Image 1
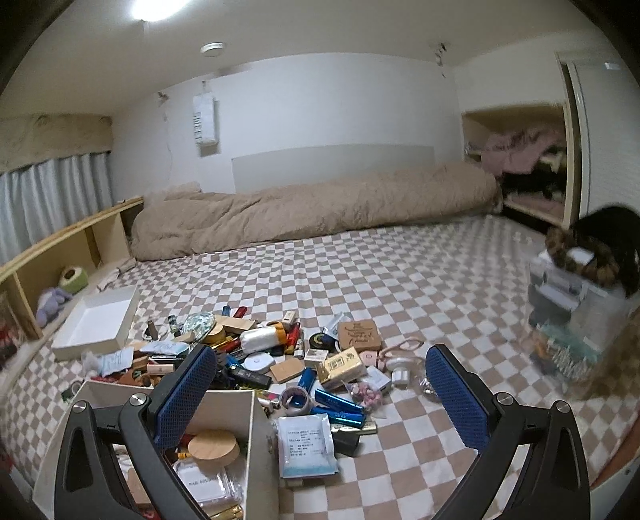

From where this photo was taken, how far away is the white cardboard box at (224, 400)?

Roughly 24.0 cm.

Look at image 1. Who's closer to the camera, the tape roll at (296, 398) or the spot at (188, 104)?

The tape roll at (296, 398) is nearer the lens.

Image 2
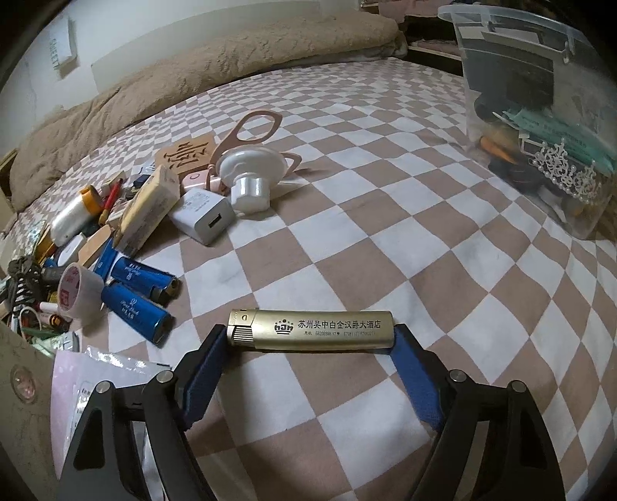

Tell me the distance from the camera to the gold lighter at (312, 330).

About 10.5 cm from the camera.

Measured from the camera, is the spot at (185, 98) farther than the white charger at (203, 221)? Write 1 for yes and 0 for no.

1

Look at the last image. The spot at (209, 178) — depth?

Looks like 18.9 cm.

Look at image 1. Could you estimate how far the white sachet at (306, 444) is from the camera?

That's 25.0 cm.

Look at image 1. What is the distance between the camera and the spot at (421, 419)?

28.6 cm.

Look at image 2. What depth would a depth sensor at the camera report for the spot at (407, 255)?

13.5 cm or so.

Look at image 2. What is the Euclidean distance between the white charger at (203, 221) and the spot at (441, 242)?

roughly 16.0 cm

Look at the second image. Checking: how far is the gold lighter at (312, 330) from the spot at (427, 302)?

roughly 6.2 cm

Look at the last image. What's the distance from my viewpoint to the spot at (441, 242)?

I'd say 13.7 cm.

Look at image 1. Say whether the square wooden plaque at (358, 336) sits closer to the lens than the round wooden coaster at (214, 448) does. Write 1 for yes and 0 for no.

0

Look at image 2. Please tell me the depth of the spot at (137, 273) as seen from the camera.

Depth: 14.1 cm.

